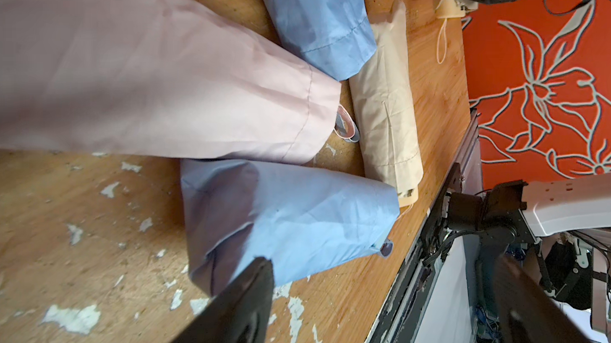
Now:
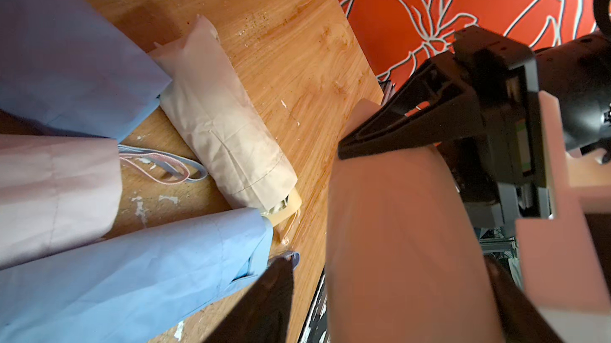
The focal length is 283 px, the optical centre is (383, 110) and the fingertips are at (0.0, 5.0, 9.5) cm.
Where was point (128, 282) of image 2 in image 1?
[331, 212]
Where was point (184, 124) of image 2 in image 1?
[364, 89]
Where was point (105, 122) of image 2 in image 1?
[342, 66]
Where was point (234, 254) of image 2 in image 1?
[380, 223]
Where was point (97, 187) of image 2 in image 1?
[324, 119]
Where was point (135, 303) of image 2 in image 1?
[330, 234]
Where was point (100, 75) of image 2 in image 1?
[350, 25]
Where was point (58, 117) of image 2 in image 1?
[315, 49]
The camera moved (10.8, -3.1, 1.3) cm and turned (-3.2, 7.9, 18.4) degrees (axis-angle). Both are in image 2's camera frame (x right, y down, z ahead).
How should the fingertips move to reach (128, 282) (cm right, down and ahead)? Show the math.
Same point in image 1: (331, 212)
Lens distortion: small
Without the rotation = (331, 212) rotated by (3.2, -7.9, -18.4) degrees = (325, 215)
Disparity in x = 325 − 128 = 197 px
Pixels from centre = 325 − 383 = -58 px
Depth = (focal length × move right − pixels from centre × move ahead) / disparity = (283 × 10.8 − (-58) × 1.3) / 197 = (3056.4 − (-75.4)) / 197 = 3131.8 / 197 = 15.9 cm
Right of the camera ≈ -14.4 cm
Down from the camera ≈ 9.1 cm
Offset = (right, down, depth) − fingertips = (-14.4, 9.1, 15.9) − (0.0, 5.0, 9.5) = (-14.4, 4.1, 6.4) cm
Between the fingers? no
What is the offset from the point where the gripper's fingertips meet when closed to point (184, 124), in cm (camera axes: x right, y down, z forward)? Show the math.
Same point in image 1: (364, 89)
Lens distortion: small
Without the rotation = (364, 89) rotated by (3.2, -7.9, -18.4) degrees = (316, 86)
Disparity in x = 316 − 184 = 132 px
Pixels from centre = 316 − 383 = -67 px
Depth = (focal length × move right − pixels from centre × move ahead) / disparity = (283 × 10.8 − (-67) × 1.3) / 132 = (3056.4 − (-87.1)) / 132 = 3143.5 / 132 = 23.8 cm
Right of the camera = (x − centre x) × depth / focal length = (184 − 383) × 23.8 / 283 = -16.7 cm
Down from the camera = (y − centre y) × depth / focal length = (124 − 110) × 23.8 / 283 = 1.2 cm
Offset = (right, down, depth) − fingertips = (-16.7, 1.2, 23.8) − (0.0, 5.0, 9.5) = (-16.7, -3.8, 14.3) cm
Between the fingers? no
